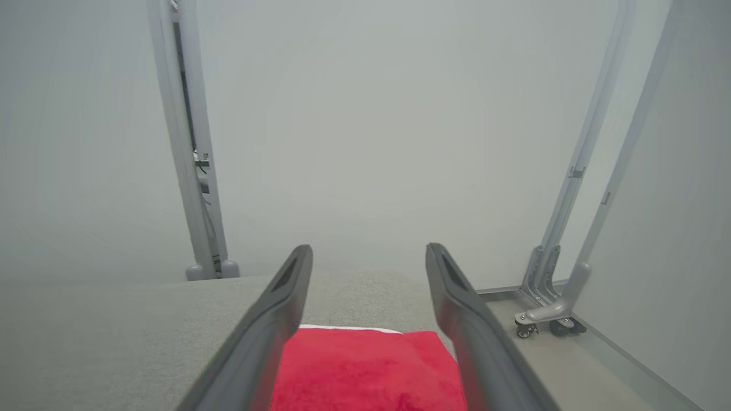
> What is the direct line distance between the garment near column 365, row 371 and point column 530, row 204 in mm? Reply in plain English.
The distance is about 833 mm.
> What's nearer the camera in this picture, point column 65, row 150 or point column 530, row 204? Reply in plain English.
Point column 65, row 150, by the look of it.
> When you look at this photo, can you tell me which of the two, point column 622, row 135 or the garment near column 365, row 371, is positioned farther away from the camera that took it? Reply in plain English.
Point column 622, row 135.
> Could you estimate how far point column 96, row 352 is from the camera in mm? Reply in plain English.
Approximately 269 mm.
> Compute the norm of the vector from point column 422, row 385 to point column 65, row 150. I need it in mm. Reply in plain English.
~743 mm
